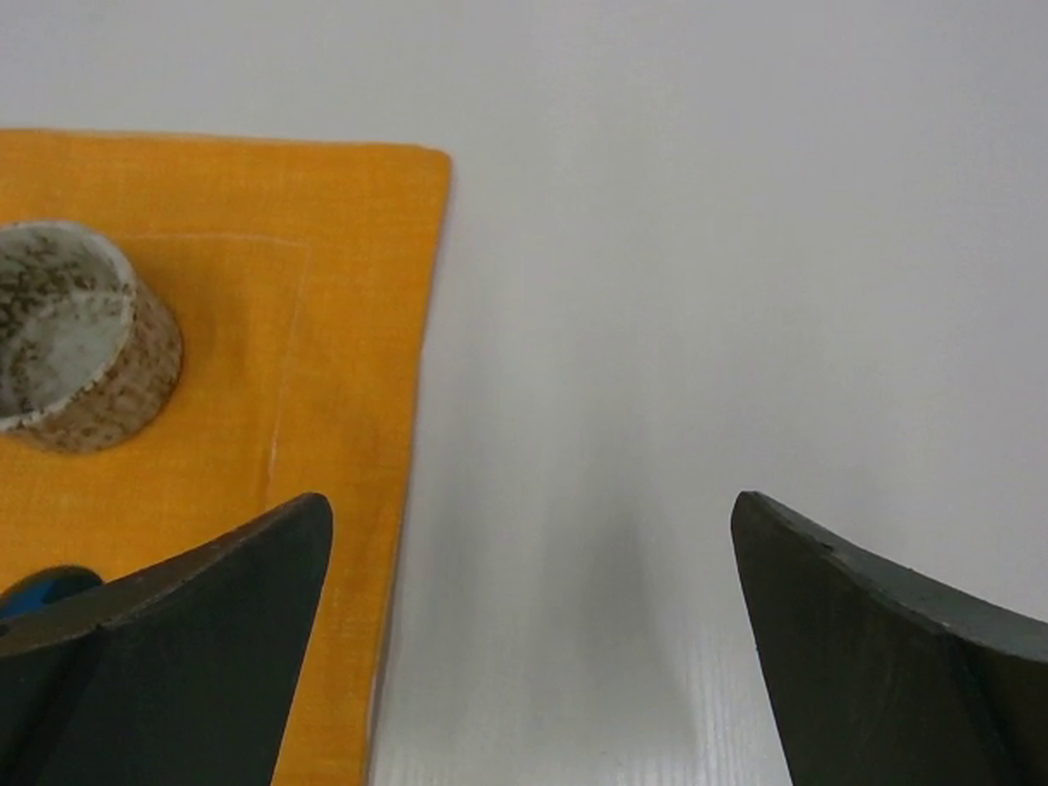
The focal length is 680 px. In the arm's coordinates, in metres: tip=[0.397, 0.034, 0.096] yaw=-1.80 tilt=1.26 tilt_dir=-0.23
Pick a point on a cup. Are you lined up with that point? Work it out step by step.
Cup: pixel (68, 336)
Where the gripper would land, going straight down: (534, 569)
Gap right in the image: about -0.166 m
Gap up in the image: about 0.078 m
Image right, in the arm's axes = (cos(yaw), sin(yaw)) = (cos(-1.80), sin(-1.80)) = (-0.227, -0.974)
Image up, in the arm's axes = (-sin(yaw), cos(yaw)) = (0.974, -0.227)
Move = gap right * image right + gap up * image up = -0.166 * (-0.227, -0.974) + 0.078 * (0.974, -0.227) = (0.114, 0.144) m
Goal = tip + move = (0.397, 0.034) + (0.114, 0.144) = (0.511, 0.178) m
Distance to move = sqrt(0.114^2 + 0.144^2) = 0.184 m
Lined up (within 0.02 m)? 0.184 >= 0.02, so no
